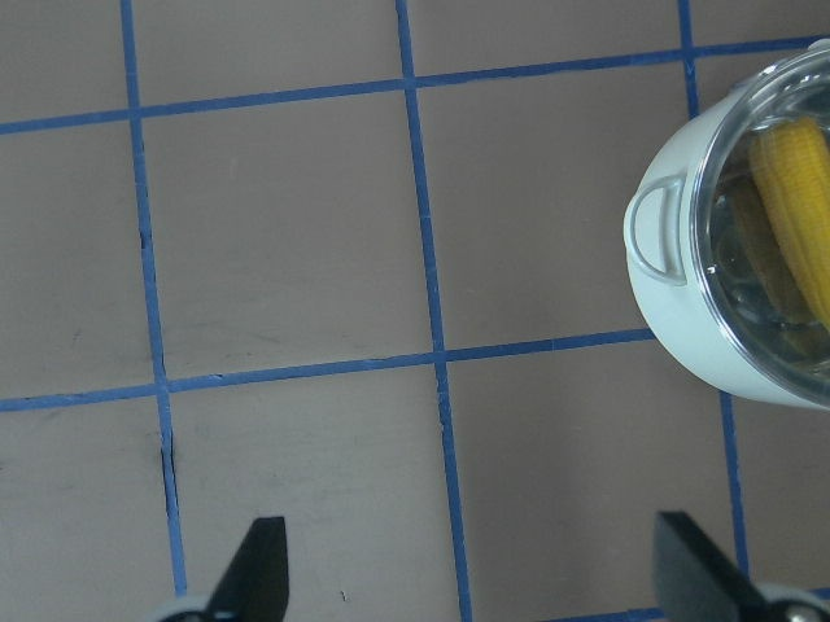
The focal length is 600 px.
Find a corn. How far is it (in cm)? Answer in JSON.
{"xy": [787, 154], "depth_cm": 42.3}
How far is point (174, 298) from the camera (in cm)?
51.4
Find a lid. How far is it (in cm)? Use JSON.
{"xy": [759, 288], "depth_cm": 46.0}
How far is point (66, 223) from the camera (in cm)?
51.5
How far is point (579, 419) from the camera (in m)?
0.511
